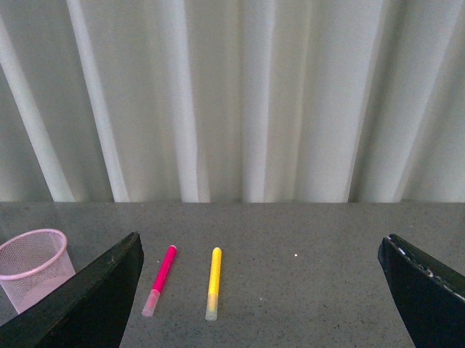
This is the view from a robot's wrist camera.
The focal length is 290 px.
### In the wrist camera's image, what's the vertical gap between the pink pen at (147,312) and the gripper's pointing direction? (Unit: centimeters)
down: 29.6 centimetres

### How far is the pink pen displaced sideways from the gripper fingers? (Unit: centimeters)
left: 12.7 centimetres

### How far off is the pink pen from whoever took this picture? (Unit: centimeters)
40.3 centimetres

